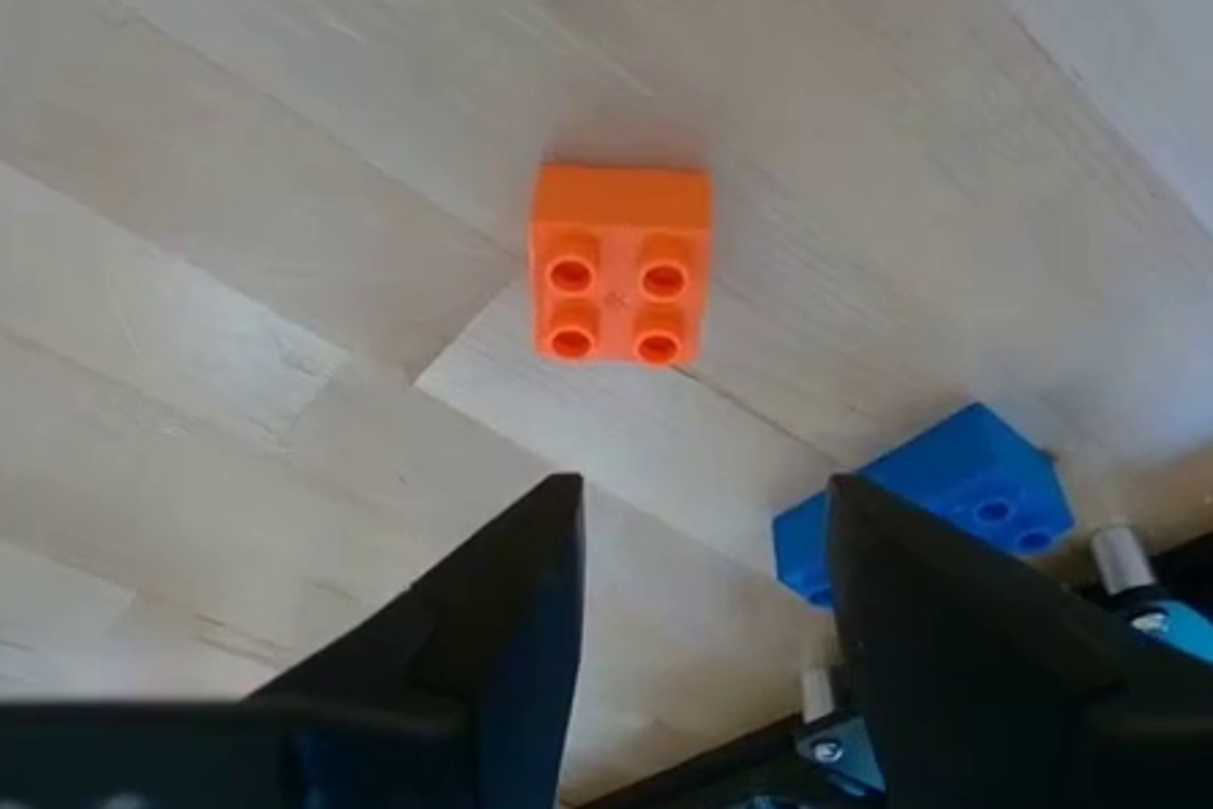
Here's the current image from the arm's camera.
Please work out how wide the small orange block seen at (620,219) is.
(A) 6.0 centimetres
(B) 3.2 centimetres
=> (B)
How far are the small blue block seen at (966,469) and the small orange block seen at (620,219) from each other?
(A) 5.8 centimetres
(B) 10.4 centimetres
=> (B)
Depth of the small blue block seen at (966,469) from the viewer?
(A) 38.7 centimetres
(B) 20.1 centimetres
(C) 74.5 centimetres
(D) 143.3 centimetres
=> (B)
